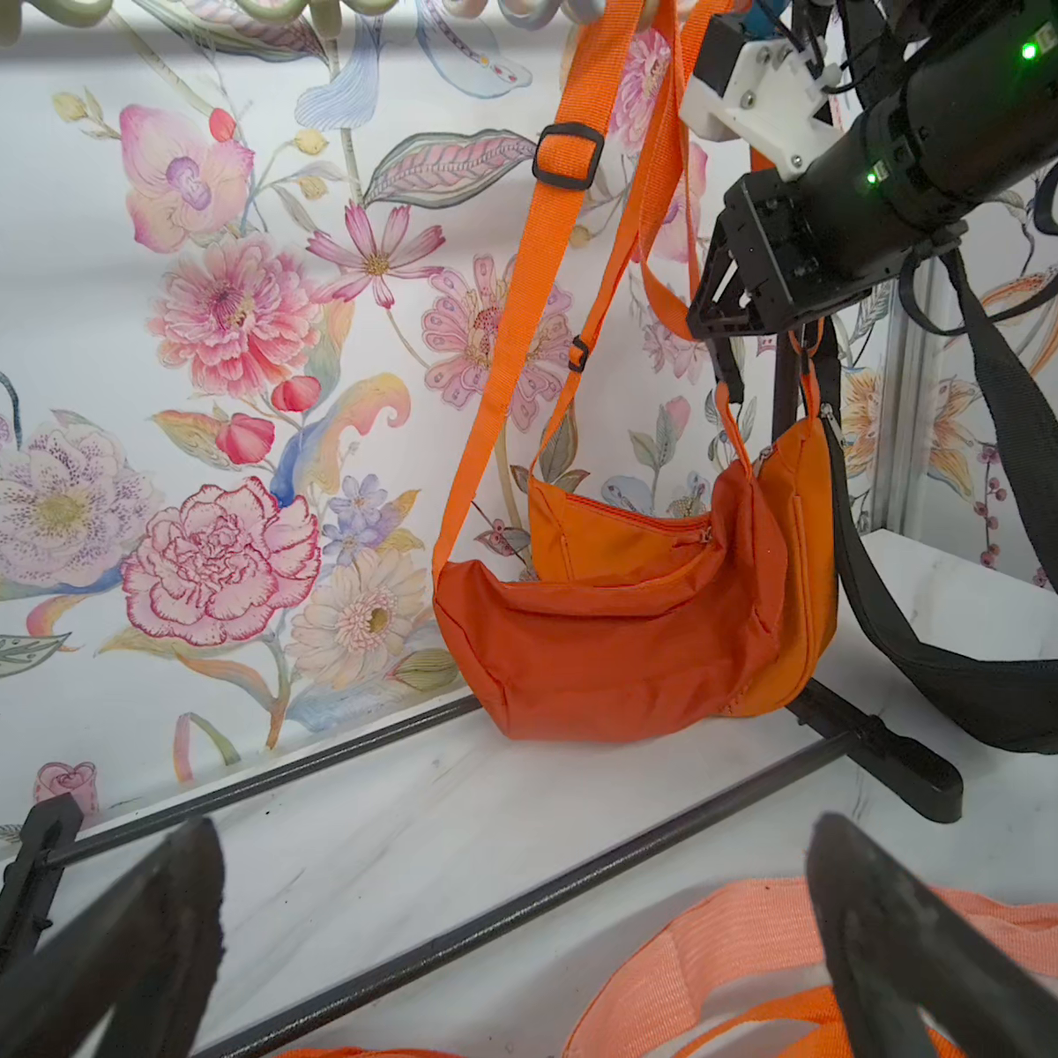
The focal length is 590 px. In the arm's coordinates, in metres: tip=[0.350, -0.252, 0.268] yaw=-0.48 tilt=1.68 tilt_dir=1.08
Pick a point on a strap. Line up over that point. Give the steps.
Strap: at (1034, 707)
Going straight down, the gripper lands: below the picture
Offset right in the picture ≈ 0.267 m
Offset up in the picture ≈ 0.199 m
Picture right, in the arm's axes = (cos(yaw), sin(yaw)) = (cos(-0.48), sin(-0.48)) = (0.887, -0.462)
Picture up, in the arm's axes = (-sin(yaw), cos(yaw)) = (0.462, 0.887)
Move = offset right × picture right + offset up × picture up = 0.267 × (0.887, -0.462) + 0.199 × (0.462, 0.887) = (0.329, 0.053) m
Goal = tip + move = (0.350, -0.252) + (0.329, 0.053) = (0.679, -0.199) m
Distance to move = √(0.329² + 0.053²) = 0.333 m
Lined up already (within 0.02 m)? 0.333 ≥ 0.02, so no
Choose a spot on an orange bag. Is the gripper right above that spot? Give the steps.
Orange bag: at (646, 619)
Going straight down, the gripper lands: below the picture
Offset right in the picture ≈ 0.080 m
Offset up in the picture ≈ 0.326 m
Picture right, in the arm's axes = (cos(yaw), sin(yaw)) = (cos(-0.48), sin(-0.48)) = (0.887, -0.462)
Picture up, in the arm's axes = (-sin(yaw), cos(yaw)) = (0.462, 0.887)
Move = offset right × picture right + offset up × picture up = 0.080 × (0.887, -0.462) + 0.326 × (0.462, 0.887) = (0.222, 0.252) m
Goal = tip + move = (0.350, -0.252) + (0.222, 0.252) = (0.572, 0.000) m
Distance to move = √(0.222² + 0.252²) = 0.336 m
Lined up (within 0.02 m)? 0.336 ≥ 0.02, so no
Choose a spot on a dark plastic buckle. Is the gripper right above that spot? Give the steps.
Dark plastic buckle: at (576, 130)
Going straight down, the gripper lands: below the picture
Offset right in the picture ≈ 0.048 m
Offset up in the picture ≈ 0.321 m
Picture right, in the arm's axes = (cos(yaw), sin(yaw)) = (cos(-0.48), sin(-0.48)) = (0.887, -0.462)
Picture up, in the arm's axes = (-sin(yaw), cos(yaw)) = (0.462, 0.887)
Move = offset right × picture right + offset up × picture up = 0.048 × (0.887, -0.462) + 0.321 × (0.462, 0.887) = (0.191, 0.263) m
Goal = tip + move = (0.350, -0.252) + (0.191, 0.263) = (0.541, 0.011) m
Distance to move = √(0.191² + 0.263²) = 0.325 m
Lined up (within 0.02 m)? 0.325 ≥ 0.02, so no
